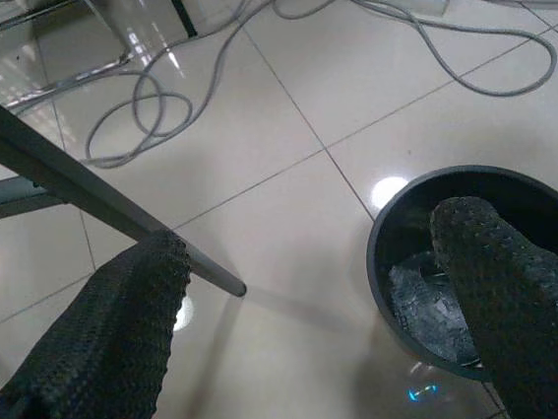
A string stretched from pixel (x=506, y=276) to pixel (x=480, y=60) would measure 930mm.
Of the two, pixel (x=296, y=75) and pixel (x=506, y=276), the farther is pixel (x=296, y=75).
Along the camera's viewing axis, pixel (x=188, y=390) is 693mm out.
